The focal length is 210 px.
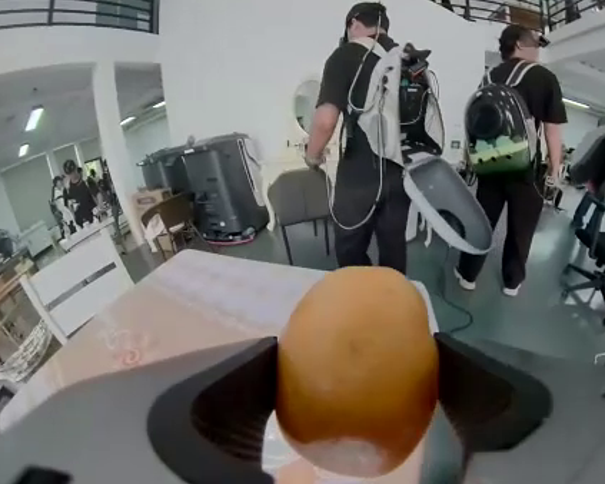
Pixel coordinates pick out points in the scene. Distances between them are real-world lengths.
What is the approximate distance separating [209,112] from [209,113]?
0.71 inches

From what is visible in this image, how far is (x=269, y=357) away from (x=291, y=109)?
2.556 meters

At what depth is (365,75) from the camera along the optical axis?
25.63 inches

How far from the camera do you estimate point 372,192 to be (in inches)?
33.15

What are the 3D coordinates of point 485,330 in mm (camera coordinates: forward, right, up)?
(940, 1054, -555)

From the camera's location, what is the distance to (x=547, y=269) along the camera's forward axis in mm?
1060

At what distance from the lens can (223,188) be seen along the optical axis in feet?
6.905

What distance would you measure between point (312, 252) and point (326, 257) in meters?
0.157

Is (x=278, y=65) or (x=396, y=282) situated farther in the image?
(x=278, y=65)

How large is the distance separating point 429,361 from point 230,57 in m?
3.131

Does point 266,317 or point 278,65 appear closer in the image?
point 266,317

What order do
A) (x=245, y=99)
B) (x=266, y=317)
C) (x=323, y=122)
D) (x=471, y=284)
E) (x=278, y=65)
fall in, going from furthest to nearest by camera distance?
(x=245, y=99)
(x=278, y=65)
(x=471, y=284)
(x=323, y=122)
(x=266, y=317)

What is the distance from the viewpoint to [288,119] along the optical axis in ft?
7.272

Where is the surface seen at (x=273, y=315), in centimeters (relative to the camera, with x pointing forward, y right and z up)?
(39.2, -5.5, -13.3)

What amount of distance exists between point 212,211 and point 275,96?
140.0 centimetres

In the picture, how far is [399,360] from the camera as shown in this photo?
0.060 meters

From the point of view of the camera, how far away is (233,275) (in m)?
0.531

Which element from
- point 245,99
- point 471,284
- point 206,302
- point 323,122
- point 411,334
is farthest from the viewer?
point 245,99

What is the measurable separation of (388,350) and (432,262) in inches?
72.23

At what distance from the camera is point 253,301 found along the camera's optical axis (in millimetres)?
436

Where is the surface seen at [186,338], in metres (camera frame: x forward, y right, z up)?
(0.374, -0.216, -0.172)

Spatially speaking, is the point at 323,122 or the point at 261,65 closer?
the point at 323,122

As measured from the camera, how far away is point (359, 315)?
7.0cm
